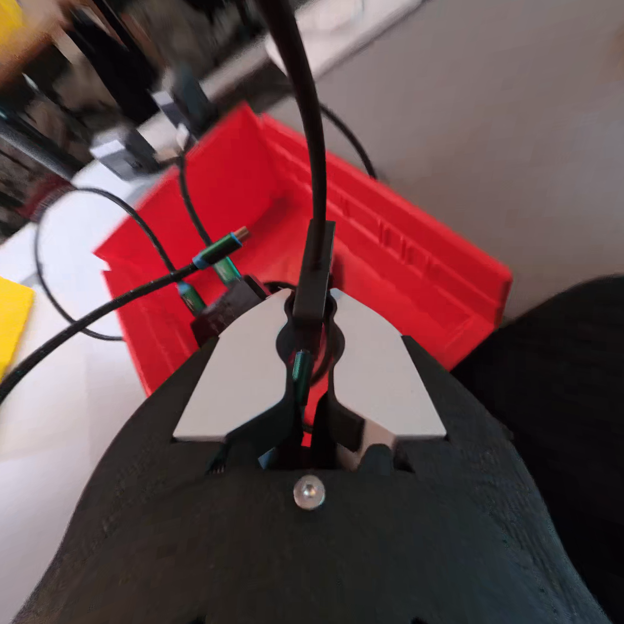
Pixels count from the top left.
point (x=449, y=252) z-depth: 16 cm
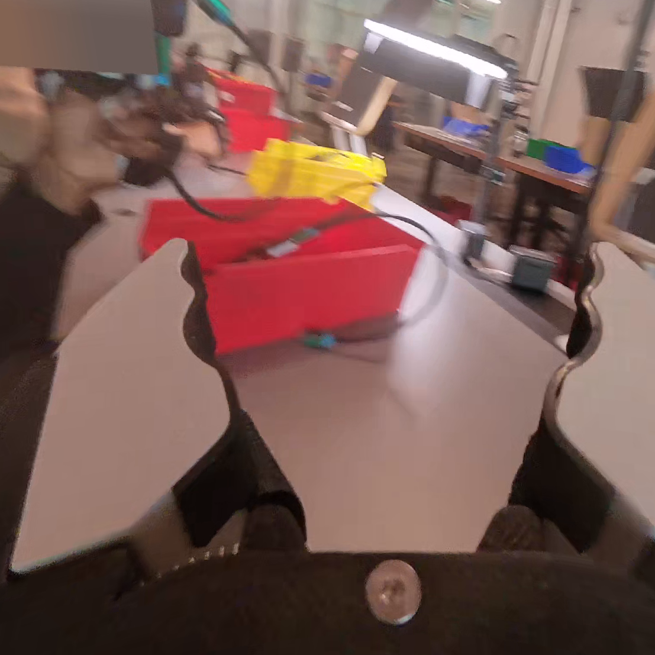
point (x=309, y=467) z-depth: 40 cm
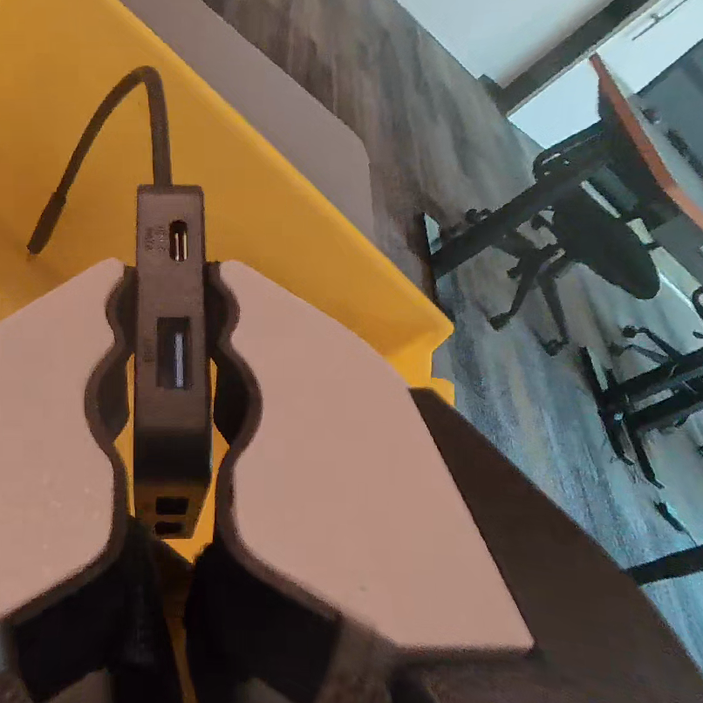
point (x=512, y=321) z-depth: 296 cm
